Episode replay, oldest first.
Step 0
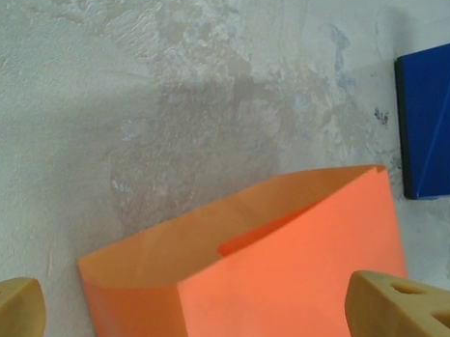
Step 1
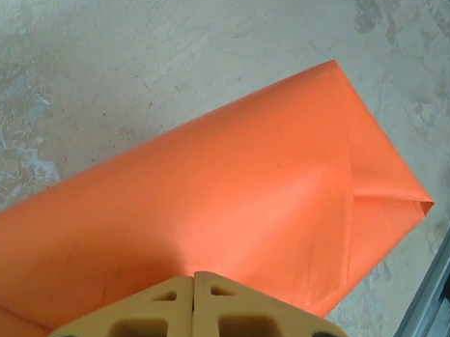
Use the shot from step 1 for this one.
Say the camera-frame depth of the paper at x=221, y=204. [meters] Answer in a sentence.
In camera coordinates, the paper at x=221, y=204 has a depth of 0.101 meters.
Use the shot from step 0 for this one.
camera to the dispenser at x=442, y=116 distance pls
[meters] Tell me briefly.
The dispenser at x=442, y=116 sits 0.383 meters from the camera.
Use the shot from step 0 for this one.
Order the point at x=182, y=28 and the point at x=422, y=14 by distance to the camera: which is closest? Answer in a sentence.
Between the point at x=422, y=14 and the point at x=182, y=28, the nearer to the camera turns out to be the point at x=182, y=28.
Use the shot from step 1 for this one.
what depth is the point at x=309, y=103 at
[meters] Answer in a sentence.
Seen from the camera, the point at x=309, y=103 lies at a depth of 0.129 meters.
